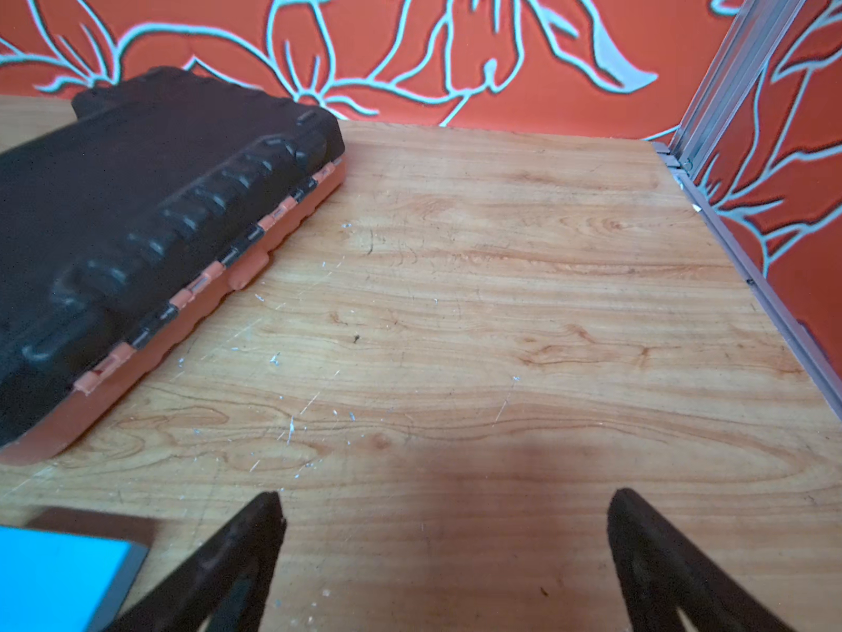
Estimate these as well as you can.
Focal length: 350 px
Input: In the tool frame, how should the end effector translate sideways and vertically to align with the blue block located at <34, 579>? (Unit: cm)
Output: 15.3 to the left, 5.4 down
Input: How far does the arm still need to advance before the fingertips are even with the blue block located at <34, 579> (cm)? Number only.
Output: 1.1
